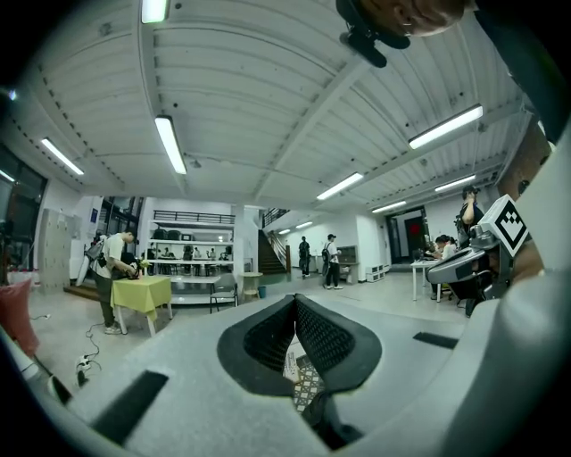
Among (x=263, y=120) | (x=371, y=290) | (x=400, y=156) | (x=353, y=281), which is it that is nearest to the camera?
(x=263, y=120)

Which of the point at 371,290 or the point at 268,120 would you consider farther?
the point at 371,290

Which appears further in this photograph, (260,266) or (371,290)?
(260,266)

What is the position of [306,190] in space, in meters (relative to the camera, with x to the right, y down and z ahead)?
(0.436, -1.038, 3.572)

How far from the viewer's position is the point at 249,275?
290.2 centimetres

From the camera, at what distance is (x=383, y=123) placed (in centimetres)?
141.7

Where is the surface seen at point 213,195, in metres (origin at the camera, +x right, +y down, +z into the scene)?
(-2.025, -0.867, 3.232)

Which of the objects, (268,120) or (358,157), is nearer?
(268,120)

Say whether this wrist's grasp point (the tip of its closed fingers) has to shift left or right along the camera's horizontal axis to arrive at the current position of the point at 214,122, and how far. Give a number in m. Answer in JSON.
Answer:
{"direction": "left", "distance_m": 1.018}

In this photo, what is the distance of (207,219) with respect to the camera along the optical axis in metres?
5.38

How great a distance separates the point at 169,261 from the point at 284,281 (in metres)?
2.96

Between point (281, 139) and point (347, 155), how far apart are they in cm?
124.1

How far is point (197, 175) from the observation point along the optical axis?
98.22 inches

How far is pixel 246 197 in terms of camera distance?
11.658 ft

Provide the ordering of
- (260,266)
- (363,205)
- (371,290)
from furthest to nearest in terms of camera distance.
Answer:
(260,266) > (363,205) > (371,290)

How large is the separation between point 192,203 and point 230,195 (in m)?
3.37

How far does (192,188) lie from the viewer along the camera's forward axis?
2986mm

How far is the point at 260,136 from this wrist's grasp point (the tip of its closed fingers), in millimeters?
2223

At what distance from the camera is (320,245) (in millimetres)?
5438

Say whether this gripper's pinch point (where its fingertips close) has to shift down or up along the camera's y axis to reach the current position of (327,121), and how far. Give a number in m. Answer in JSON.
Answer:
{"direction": "up", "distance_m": 1.514}

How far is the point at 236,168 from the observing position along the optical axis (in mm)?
2465

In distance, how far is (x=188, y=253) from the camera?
2.92 meters

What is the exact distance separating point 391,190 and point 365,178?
1.57 meters

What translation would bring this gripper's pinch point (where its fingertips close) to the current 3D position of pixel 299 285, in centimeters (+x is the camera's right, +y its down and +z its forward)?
(25.5, 161.5, 369.0)

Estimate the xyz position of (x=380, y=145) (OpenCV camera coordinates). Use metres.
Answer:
(1.564, -1.442, 1.872)

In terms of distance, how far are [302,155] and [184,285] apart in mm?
3922

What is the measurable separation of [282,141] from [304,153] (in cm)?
48.2
